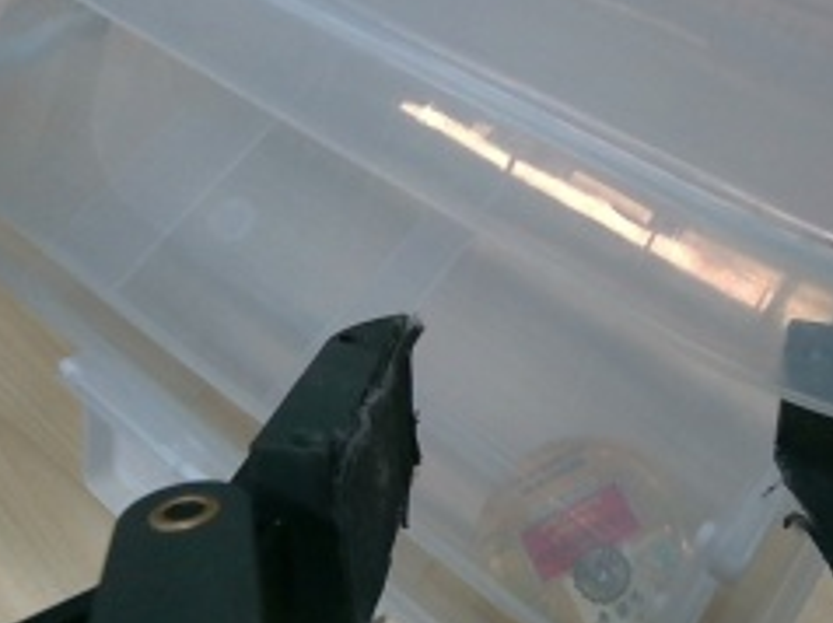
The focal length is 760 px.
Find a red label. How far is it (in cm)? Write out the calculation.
Pixel: (596, 523)
Edge pixels: (530, 559), (629, 506)
Size in the image = √((629 − 530)² + (559 − 506)²) = 112 px
Physical size ≈ 3.9 cm
Depth = focal length × physical size / size in the image = 760 × 3.9 / 112 = 26.5 cm
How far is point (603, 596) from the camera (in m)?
0.255
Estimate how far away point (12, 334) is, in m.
0.333
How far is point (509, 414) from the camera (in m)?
0.289
